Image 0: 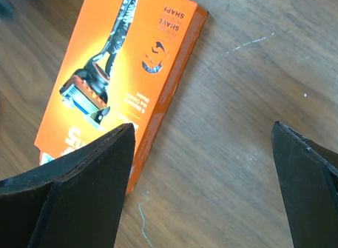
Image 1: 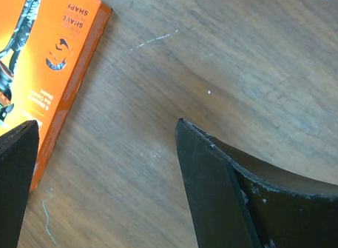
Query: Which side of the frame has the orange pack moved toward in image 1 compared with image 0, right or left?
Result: left
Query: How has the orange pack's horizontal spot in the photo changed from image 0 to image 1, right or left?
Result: left
